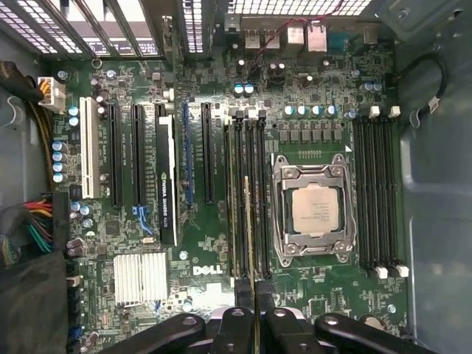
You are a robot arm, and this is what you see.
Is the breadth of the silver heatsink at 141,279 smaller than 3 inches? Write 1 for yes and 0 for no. 1
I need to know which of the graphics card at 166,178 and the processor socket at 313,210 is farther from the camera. The processor socket
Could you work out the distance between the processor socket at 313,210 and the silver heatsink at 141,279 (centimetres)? 16.4 centimetres
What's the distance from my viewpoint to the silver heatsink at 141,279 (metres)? 0.251 metres
